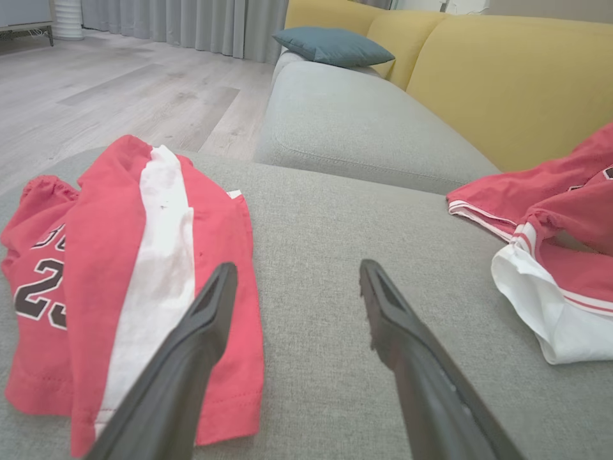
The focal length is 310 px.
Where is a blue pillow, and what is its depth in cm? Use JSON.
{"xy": [334, 46], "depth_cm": 145.5}
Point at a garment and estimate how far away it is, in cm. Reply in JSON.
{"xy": [119, 245], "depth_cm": 16.8}
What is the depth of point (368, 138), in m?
0.63
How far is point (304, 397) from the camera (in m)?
0.17
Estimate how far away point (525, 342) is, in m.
0.23
